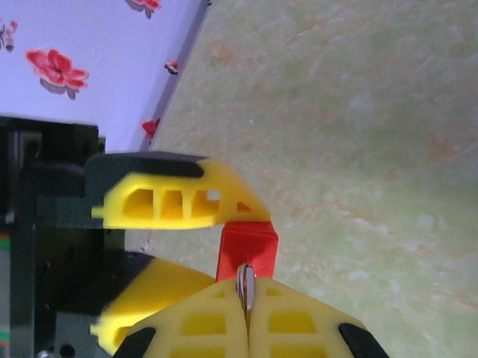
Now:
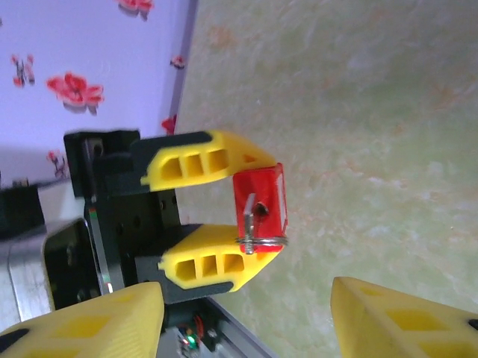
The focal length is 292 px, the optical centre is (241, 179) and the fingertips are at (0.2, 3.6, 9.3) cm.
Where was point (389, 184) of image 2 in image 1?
[376, 229]
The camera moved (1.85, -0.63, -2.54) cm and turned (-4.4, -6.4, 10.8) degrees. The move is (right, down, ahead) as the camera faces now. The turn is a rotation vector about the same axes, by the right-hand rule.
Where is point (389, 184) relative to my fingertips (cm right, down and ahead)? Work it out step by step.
In image 1: (376, 229)
Lens distortion: small
With the camera's turn undone = (376, 229) rotated by (4.4, 6.4, -10.8) degrees = (422, 178)
Disparity in x = 422 - 389 = 33 px
Pixels from centre = 422 - 241 = 181 px
Depth = (focal length * move right - pixels from centre * move ahead) / disparity = (292 * 1.85 - 181 * (-2.54)) / 33 = (540.2 - (-459.74)) / 33 = 999.94 / 33 = 30.3 cm
Right of the camera = (x - centre x) * depth / focal length = (389 - 241) * 30.3 / 292 = 15.4 cm
Down from the camera = (y - centre y) * depth / focal length = (184 - 179) * 30.3 / 292 = 0.5 cm
Offset = (right, down, depth) - fingertips = (15.4, 0.5, 30.3) - (0.2, 3.6, 9.3) = (15.2, -3.1, 21.0) cm
Would closing now pinch that exact spot? no
